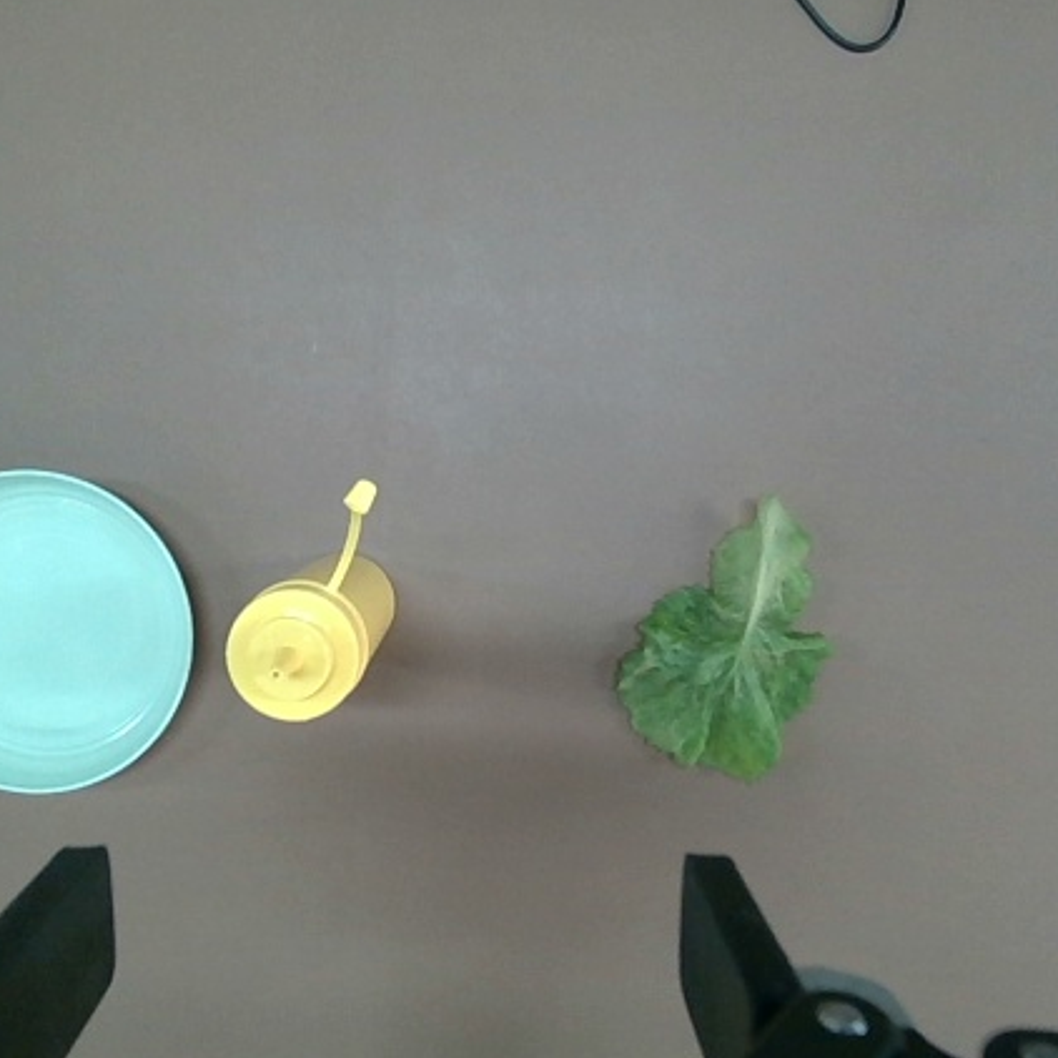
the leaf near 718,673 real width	10.6cm
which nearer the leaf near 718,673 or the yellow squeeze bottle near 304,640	the yellow squeeze bottle
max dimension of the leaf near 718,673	16.2cm
